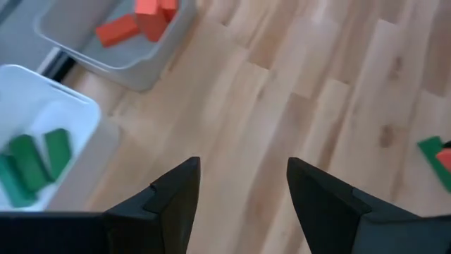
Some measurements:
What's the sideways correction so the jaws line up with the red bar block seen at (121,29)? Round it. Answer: Left: 17 centimeters
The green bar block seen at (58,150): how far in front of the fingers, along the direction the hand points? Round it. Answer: 17 centimeters
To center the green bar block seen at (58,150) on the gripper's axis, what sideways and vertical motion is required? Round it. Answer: Left: 23 centimeters, down: 7 centimeters
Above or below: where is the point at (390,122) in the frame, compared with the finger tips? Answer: Above
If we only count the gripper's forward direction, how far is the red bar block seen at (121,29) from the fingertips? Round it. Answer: 28 centimeters
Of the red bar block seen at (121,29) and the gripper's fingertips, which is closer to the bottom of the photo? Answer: The gripper's fingertips
